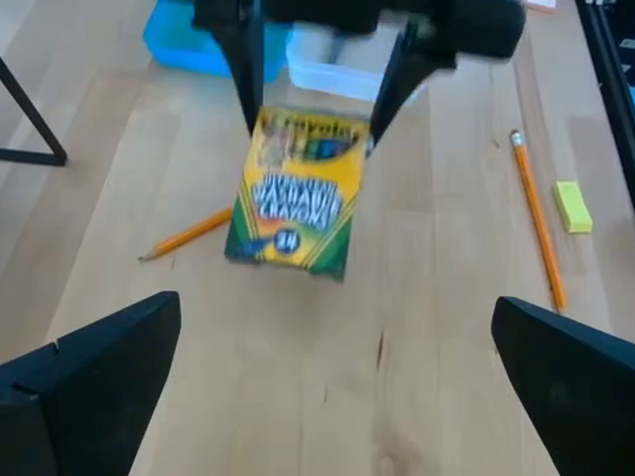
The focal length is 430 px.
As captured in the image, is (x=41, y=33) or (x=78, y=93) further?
(x=41, y=33)

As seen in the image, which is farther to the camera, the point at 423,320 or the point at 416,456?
the point at 423,320

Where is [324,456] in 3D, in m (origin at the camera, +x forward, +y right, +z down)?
(0.278, 0.004, 0.143)

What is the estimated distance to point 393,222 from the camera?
1.197 ft

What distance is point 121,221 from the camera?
13.34 inches

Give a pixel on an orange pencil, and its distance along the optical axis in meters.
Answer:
(187, 236), 0.336 meters

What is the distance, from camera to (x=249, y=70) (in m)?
0.241

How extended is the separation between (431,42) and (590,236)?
26.0cm

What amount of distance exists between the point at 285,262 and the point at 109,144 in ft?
0.758

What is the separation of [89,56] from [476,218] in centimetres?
40.2

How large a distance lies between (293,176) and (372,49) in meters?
0.272

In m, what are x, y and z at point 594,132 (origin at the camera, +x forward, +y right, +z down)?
(0.438, 0.277, -0.105)

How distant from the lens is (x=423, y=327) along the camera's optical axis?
326mm

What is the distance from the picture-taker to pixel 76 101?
389mm

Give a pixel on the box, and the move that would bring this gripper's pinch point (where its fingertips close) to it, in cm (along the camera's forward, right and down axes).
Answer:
(298, 192), offset (14.0, -1.7, -4.7)

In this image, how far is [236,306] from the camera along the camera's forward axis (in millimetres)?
318

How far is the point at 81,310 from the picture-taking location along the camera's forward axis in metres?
0.304

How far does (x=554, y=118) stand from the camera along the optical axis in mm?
442

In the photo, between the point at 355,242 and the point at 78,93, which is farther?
the point at 78,93
